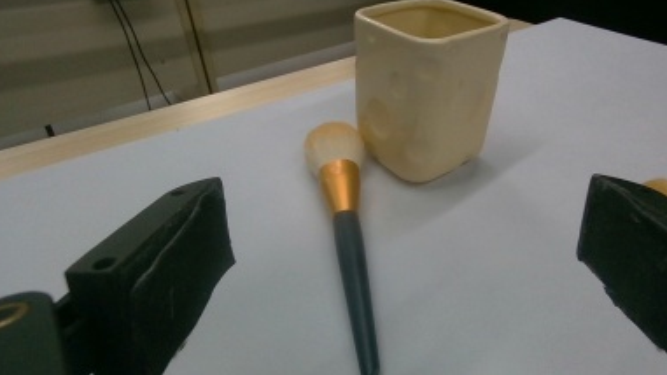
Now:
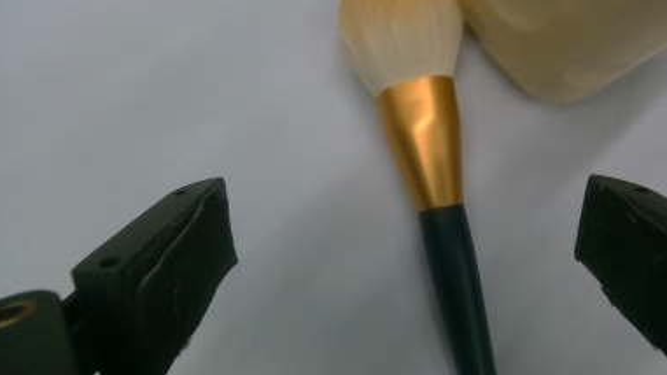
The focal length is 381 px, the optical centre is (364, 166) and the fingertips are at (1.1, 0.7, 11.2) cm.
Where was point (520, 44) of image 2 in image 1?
[389, 147]
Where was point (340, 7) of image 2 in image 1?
[305, 141]
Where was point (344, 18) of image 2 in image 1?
[306, 144]
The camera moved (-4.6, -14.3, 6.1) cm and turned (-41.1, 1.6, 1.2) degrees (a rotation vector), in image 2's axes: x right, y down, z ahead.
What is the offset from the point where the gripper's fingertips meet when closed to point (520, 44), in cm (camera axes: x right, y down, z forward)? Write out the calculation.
Same point in image 1: (389, 147)
Lens distortion: small
Without the rotation = (389, 147) rotated by (41.1, -1.6, -1.2) degrees = (381, -202)
Parallax in y = -202 - 44 = -246 px
Pixels from centre = -202 - 166 = -368 px
Depth = (focal length · move down - pixels from centre · move ahead) / parallax = (381 · (-14.3) - (-368) · 6.1) / (-246) = (-5448.3 - (-2244.8)) / (-246) = -3203.5 / (-246) = 13.0 cm
Right of the camera = (x - centre x) · depth / focal length = (520 - 364) · 13.0 / 381 = 5.3 cm
Down from the camera = (y - centre y) · depth / focal length = (44 - 166) · 13.0 / 381 = -4.2 cm
From the fingertips = (right, down, depth) - fingertips = (5.3, -4.2, 13.0) - (1.1, 0.7, 11.2) = (4.2, -4.9, 1.8) cm
Would closing now pinch that exact spot? no
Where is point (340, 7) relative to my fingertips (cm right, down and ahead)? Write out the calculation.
Same point in image 1: (305, 141)
Lens distortion: small
Without the rotation = (305, 141) rotated by (41.1, -1.6, -1.2) degrees = (263, -212)
Parallax in y = -212 - 7 = -219 px
Pixels from centre = -212 - 166 = -378 px
Depth = (focal length · move down - pixels from centre · move ahead) / parallax = (381 · (-14.3) - (-378) · 6.1) / (-219) = (-5448.3 - (-2305.8)) / (-219) = -3142.5 / (-219) = 14.3 cm
Right of the camera = (x - centre x) · depth / focal length = (340 - 364) · 14.3 / 381 = -0.9 cm
Down from the camera = (y - centre y) · depth / focal length = (7 - 166) · 14.3 / 381 = -6.0 cm
From the fingertips = (right, down, depth) - fingertips = (-0.9, -6.0, 14.3) - (1.1, 0.7, 11.2) = (-2.0, -6.7, 3.1) cm
Would closing now pinch that exact spot? no
